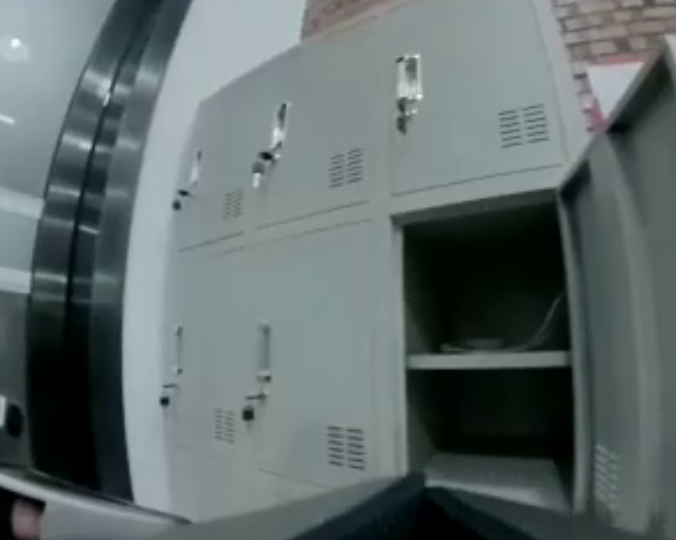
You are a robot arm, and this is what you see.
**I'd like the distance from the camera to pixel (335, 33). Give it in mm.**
In camera coordinates, pixel (335, 33) has a depth of 678 mm.

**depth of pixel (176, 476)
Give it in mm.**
Pixel (176, 476) is at a depth of 734 mm.

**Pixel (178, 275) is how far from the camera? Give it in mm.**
The picture puts pixel (178, 275) at a depth of 824 mm.

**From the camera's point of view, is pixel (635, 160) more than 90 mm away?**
Yes

